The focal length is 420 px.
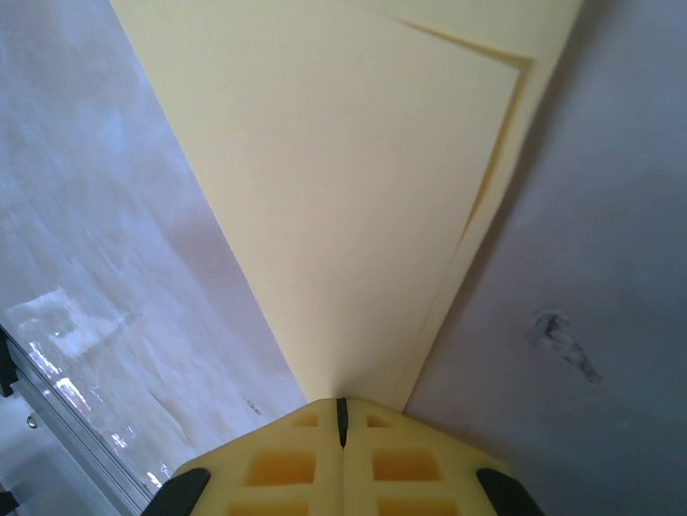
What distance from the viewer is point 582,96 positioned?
4.7 centimetres

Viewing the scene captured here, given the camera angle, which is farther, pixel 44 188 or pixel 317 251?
pixel 44 188

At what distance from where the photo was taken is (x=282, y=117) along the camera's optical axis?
0.073 metres

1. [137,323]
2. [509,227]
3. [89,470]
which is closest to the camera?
[509,227]

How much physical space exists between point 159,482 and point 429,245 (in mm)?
191

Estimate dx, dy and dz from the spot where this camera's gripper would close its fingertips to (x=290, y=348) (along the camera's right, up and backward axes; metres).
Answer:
(-0.013, 0.016, -0.003)

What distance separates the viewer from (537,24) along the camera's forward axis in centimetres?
4.7

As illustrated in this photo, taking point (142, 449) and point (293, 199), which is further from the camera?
point (142, 449)

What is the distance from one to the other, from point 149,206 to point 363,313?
0.066 meters

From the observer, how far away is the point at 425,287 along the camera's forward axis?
0.069m

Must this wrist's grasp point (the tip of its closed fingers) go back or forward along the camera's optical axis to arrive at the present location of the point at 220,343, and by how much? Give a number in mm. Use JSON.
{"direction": "forward", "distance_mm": 21}

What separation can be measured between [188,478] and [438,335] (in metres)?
0.045

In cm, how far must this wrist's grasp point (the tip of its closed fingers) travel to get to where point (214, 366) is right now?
4.7

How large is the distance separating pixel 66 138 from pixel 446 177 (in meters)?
0.116

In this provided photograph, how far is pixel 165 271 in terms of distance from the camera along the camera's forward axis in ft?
0.383

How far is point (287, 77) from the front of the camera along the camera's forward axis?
0.227ft

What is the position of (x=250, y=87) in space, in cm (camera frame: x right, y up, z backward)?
(-1.7, 3.1, -7.5)

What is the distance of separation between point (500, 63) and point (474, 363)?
1.76 inches

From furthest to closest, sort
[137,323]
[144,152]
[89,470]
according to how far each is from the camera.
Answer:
[89,470]
[137,323]
[144,152]

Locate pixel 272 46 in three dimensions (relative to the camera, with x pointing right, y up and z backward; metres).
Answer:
(-0.012, 0.035, -0.069)

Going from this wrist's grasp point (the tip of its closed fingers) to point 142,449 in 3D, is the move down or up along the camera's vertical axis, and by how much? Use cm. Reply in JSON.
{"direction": "down", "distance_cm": 5.0}

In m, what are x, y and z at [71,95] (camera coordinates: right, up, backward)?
(-0.073, 0.045, -0.111)

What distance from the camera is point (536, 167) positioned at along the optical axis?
0.174 ft

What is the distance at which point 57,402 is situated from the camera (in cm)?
25.2

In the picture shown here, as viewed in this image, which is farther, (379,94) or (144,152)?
(144,152)

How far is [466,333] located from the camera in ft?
0.224

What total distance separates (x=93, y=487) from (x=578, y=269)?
32.9cm
